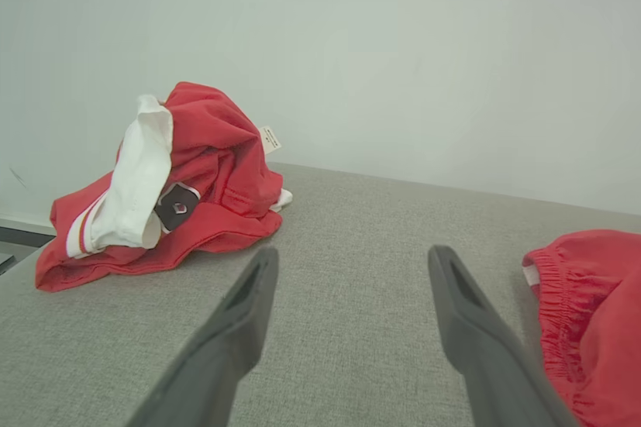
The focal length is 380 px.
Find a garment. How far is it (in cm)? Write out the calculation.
Pixel: (191, 190)
Edges: (52, 210), (263, 151)
Apparent span = √((263 − 52)² + (210 − 151)²) = 219 px
Real span ≈ 16.9 cm
Distance from the camera = focal length × real span / apparent span = 380 × 16.9 / 219 = 29.3 cm
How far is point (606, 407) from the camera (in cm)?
17.3
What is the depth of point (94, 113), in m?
0.675
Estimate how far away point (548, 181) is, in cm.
63.6
